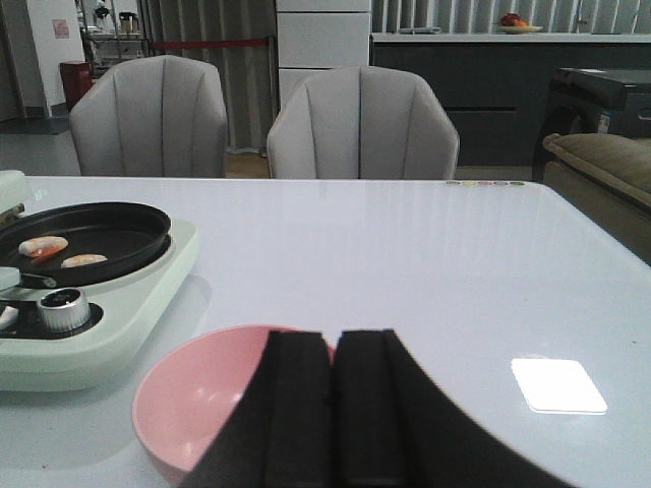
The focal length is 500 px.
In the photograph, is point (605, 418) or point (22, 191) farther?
point (22, 191)

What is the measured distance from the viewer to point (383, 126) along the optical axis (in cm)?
133.9

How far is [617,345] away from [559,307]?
69 mm

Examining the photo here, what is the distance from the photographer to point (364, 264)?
604 millimetres

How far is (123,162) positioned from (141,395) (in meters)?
1.49

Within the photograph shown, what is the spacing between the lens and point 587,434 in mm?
357

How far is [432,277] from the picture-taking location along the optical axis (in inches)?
22.69

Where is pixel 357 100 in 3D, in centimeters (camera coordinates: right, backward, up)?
(9.6, -136.2, 35.9)

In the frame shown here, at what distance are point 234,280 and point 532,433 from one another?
33.7 cm

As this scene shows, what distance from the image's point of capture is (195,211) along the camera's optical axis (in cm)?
77.3

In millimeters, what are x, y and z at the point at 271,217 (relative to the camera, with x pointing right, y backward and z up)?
(-77, -756, 23)

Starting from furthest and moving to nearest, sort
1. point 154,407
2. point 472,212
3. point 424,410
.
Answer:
point 472,212 > point 154,407 > point 424,410

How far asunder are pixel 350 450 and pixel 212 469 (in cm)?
2.1

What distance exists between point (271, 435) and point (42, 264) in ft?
1.57

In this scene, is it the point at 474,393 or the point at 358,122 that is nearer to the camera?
the point at 474,393

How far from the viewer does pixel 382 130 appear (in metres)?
1.34

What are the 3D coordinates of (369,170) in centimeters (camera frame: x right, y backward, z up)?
(13.0, -137.0, 17.0)

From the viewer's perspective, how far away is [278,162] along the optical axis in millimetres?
1266

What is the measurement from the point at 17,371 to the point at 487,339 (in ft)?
1.25

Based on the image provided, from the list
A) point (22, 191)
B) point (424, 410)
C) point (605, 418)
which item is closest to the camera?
point (424, 410)

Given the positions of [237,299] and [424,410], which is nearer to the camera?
[424,410]

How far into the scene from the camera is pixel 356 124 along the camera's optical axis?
4.474 ft

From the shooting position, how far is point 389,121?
1.33m
